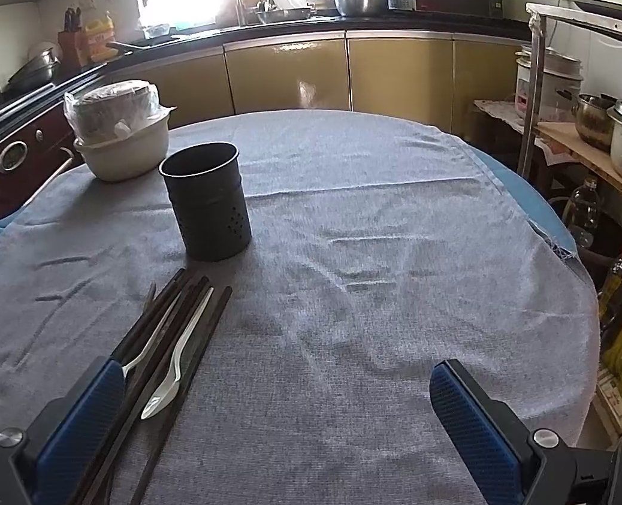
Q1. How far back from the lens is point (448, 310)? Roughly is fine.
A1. The depth is 30 centimetres.

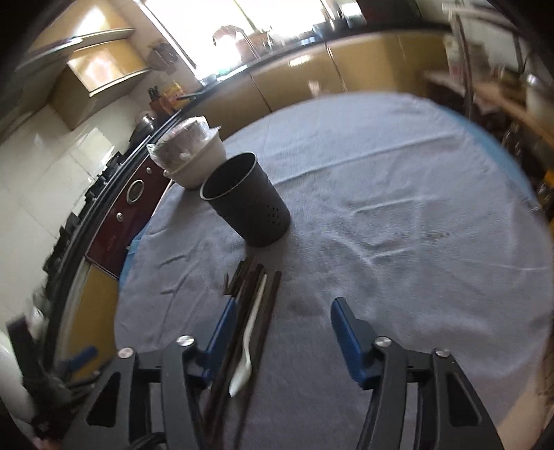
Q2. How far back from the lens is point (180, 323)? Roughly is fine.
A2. The depth is 28 centimetres.

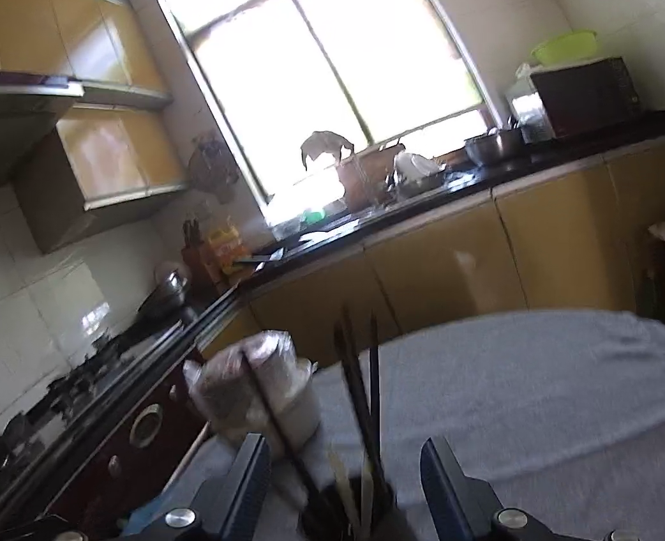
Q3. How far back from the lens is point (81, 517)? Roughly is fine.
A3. The depth is 43 centimetres.

